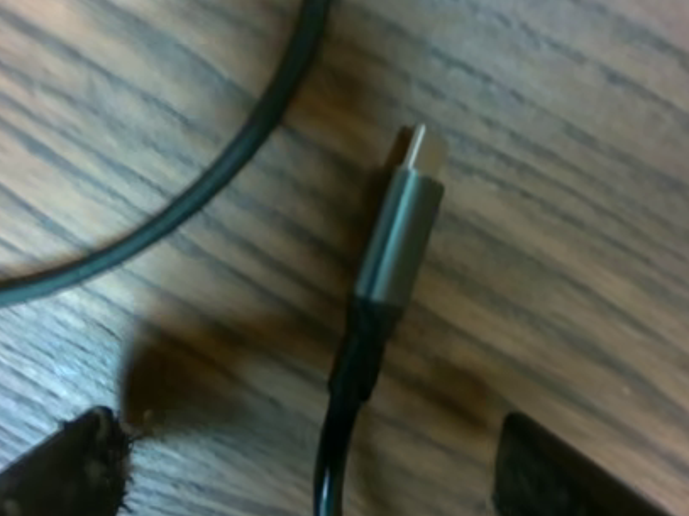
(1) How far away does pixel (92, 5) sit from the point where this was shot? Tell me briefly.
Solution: In camera coordinates, pixel (92, 5) has a depth of 8.0 cm.
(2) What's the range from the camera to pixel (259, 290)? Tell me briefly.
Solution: From the lens, pixel (259, 290) is about 9.6 cm away.
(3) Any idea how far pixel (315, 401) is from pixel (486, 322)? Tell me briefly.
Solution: Between pixel (315, 401) and pixel (486, 322), the distance is 3.4 cm.
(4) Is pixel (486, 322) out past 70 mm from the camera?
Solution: Yes.
